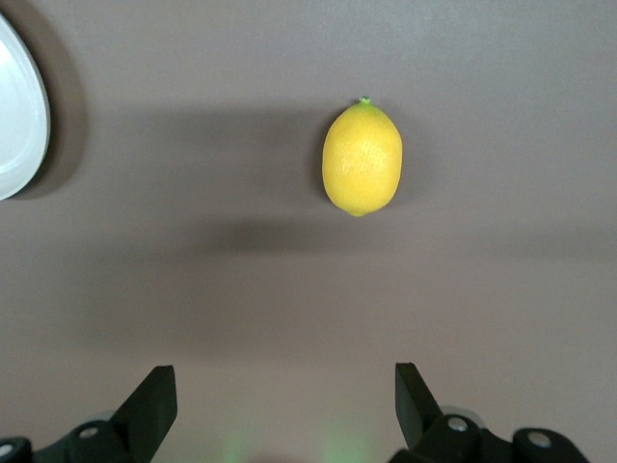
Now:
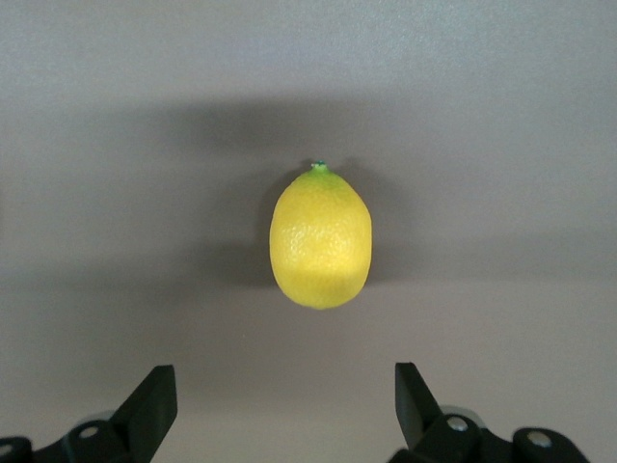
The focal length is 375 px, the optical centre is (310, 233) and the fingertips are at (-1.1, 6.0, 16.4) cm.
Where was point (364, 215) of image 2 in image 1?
[399, 138]
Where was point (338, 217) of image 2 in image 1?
[381, 135]
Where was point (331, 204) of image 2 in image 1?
[375, 126]
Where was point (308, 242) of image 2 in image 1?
[356, 153]
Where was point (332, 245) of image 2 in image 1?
[375, 156]
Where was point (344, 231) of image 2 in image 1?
[385, 145]
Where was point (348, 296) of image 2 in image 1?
[382, 201]
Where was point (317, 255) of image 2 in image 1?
[363, 162]
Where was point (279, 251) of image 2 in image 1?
[332, 161]
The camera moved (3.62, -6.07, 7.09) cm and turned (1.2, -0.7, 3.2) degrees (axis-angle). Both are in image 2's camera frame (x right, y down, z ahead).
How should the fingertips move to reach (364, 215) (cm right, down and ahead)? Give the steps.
Same point in image 1: (399, 138)
Lens distortion: small
Without the rotation = (399, 138) rotated by (-1.2, 0.7, -3.2) degrees = (398, 141)
Disparity in y = 141 - 215 = -74 px
Pixels from centre = 141 - 233 = -92 px
Depth = (focal length * move down - pixels from centre * move ahead) / disparity = (375 * (-6.07) - (-92) * 7.09) / (-74) = (-2276.25 - (-652.28)) / (-74) = -1623.97 / (-74) = 21.9 cm
Right of the camera = (x - centre x) * depth / focal length = (364 - 310) * 21.9 / 375 = 3.2 cm
Down from the camera = (y - centre y) * depth / focal length = (215 - 233) * 21.9 / 375 = -1.1 cm
From the fingertips = (right, down, depth) - fingertips = (3.2, -1.1, 21.9) - (-1.1, 6.0, 16.4) = (4.3, -7.1, 5.5) cm
Between the fingers? no
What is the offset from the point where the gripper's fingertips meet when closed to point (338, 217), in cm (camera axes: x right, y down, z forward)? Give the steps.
Same point in image 1: (381, 135)
Lens distortion: small
Without the rotation = (381, 135) rotated by (-1.2, 0.7, -3.2) degrees = (380, 139)
Disparity in y = 139 - 217 = -78 px
Pixels from centre = 139 - 233 = -94 px
Depth = (focal length * move down - pixels from centre * move ahead) / disparity = (375 * (-6.07) - (-94) * 7.09) / (-78) = (-2276.25 - (-666.46)) / (-78) = -1609.79 / (-78) = 20.6 cm
Right of the camera = (x - centre x) * depth / focal length = (338 - 310) * 20.6 / 375 = 1.5 cm
Down from the camera = (y - centre y) * depth / focal length = (217 - 233) * 20.6 / 375 = -0.9 cm
From the fingertips = (right, down, depth) - fingertips = (1.5, -0.9, 20.6) - (-1.1, 6.0, 16.4) = (2.6, -6.9, 4.2) cm
Between the fingers? no
